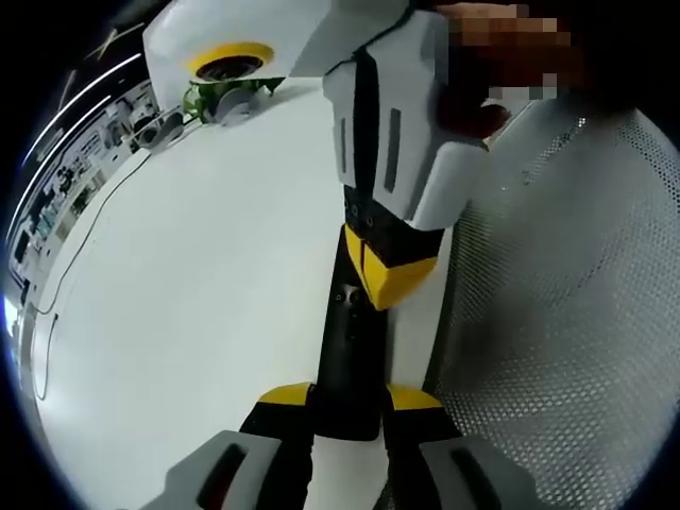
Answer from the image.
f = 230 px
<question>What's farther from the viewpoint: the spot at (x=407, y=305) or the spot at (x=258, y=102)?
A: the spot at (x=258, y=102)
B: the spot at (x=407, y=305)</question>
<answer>A</answer>
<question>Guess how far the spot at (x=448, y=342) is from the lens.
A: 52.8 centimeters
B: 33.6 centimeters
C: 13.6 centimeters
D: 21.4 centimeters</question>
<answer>C</answer>
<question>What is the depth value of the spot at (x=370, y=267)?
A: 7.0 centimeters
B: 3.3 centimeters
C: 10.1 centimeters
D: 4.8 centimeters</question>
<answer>C</answer>
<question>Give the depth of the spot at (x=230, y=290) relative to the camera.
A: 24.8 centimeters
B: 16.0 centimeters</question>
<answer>B</answer>
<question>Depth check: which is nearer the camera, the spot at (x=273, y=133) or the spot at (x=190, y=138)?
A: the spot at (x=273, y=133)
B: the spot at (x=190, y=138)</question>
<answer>A</answer>
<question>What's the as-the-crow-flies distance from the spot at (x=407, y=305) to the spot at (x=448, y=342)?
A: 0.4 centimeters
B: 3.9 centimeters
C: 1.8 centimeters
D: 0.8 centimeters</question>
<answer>B</answer>
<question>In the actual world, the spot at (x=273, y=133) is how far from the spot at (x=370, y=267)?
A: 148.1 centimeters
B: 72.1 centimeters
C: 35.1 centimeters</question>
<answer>C</answer>
